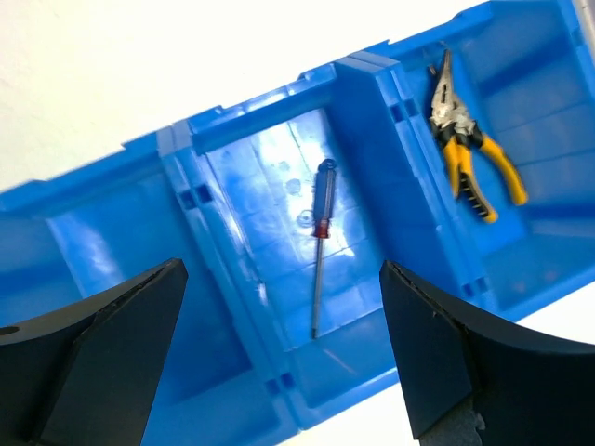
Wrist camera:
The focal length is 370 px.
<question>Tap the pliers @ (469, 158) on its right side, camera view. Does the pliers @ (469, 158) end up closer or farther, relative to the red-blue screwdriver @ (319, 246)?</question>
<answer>Closer</answer>
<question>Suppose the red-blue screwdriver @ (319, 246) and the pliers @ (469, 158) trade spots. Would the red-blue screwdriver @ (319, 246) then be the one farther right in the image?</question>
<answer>Yes</answer>
